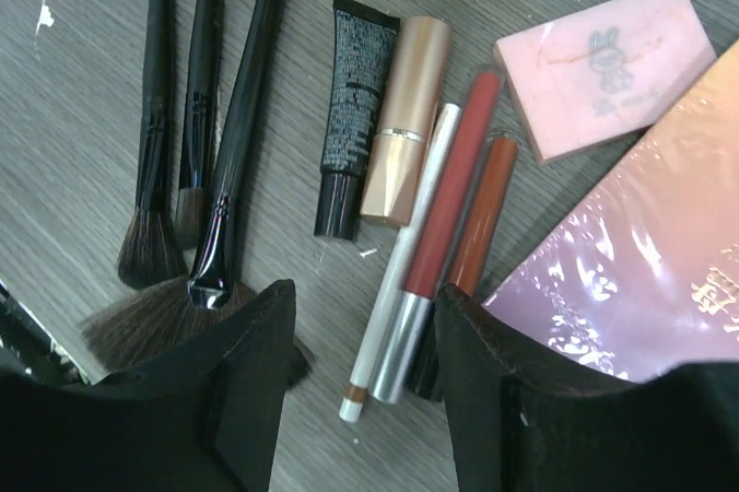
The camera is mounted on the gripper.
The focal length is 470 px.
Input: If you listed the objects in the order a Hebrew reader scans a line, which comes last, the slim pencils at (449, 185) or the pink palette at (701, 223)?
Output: The slim pencils
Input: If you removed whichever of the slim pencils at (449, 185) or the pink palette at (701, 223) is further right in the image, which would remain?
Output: The slim pencils
